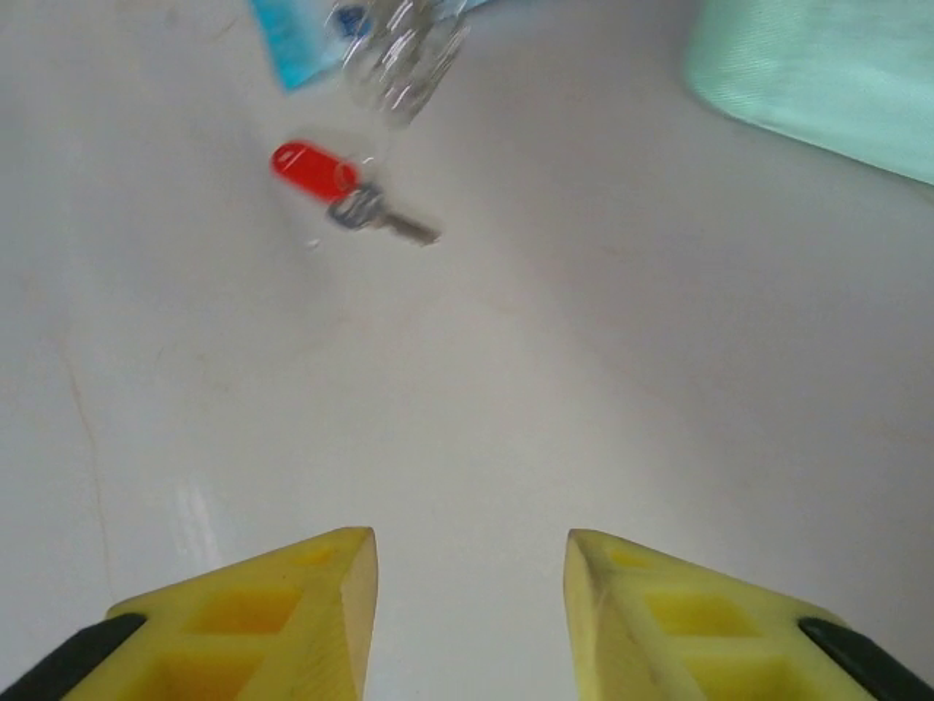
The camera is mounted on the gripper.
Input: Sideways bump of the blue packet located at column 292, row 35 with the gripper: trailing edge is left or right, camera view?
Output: Right.
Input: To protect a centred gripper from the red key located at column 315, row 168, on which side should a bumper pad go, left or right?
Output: Left.
